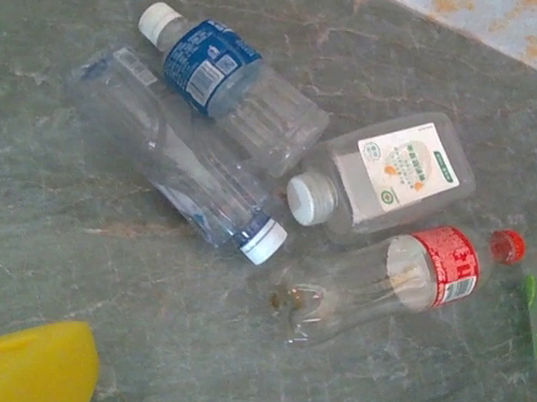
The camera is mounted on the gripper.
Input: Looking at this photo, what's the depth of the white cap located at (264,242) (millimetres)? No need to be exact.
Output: 339
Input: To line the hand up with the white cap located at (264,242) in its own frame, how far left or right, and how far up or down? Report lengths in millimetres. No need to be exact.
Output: left: 48 and down: 131
